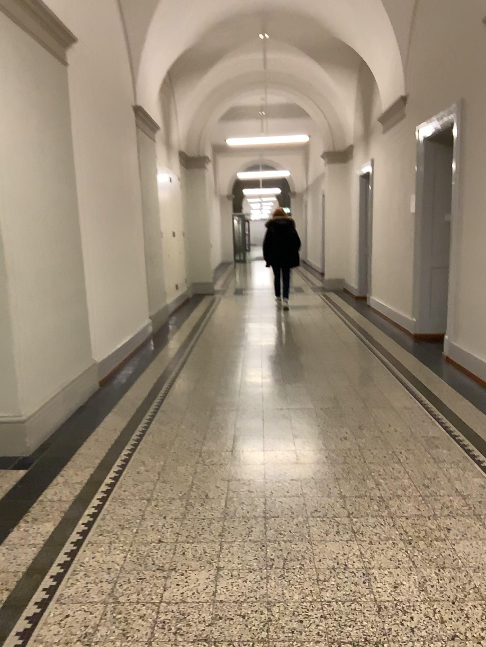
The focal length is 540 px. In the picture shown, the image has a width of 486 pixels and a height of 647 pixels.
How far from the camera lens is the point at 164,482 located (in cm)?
300

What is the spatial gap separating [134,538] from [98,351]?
9.04ft

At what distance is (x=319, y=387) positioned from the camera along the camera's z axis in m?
4.63

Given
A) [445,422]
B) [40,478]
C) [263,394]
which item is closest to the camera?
[40,478]

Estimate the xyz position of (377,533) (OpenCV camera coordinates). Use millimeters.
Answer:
(611, 982, 2436)

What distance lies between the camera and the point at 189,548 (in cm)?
237

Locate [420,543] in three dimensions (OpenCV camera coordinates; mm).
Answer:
(776, 990, 2346)

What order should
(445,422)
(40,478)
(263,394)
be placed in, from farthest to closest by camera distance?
(263,394)
(445,422)
(40,478)

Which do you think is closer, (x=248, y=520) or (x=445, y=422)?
(x=248, y=520)

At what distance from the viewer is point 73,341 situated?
4.41m

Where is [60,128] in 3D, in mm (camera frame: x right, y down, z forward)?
(-1430, -1482, 4254)

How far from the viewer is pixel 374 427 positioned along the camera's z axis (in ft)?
12.3

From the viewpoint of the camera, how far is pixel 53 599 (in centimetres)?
206

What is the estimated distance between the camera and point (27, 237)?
3.54 metres

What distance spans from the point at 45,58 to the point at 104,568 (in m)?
3.52

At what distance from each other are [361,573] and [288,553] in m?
0.32

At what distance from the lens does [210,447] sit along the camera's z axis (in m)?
3.48

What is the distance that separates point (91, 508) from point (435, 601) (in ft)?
5.45

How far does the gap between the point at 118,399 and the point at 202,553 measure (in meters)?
2.31

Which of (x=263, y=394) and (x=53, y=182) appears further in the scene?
(x=263, y=394)

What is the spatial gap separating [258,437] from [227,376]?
4.55 feet

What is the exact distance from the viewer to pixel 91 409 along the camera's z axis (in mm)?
4234
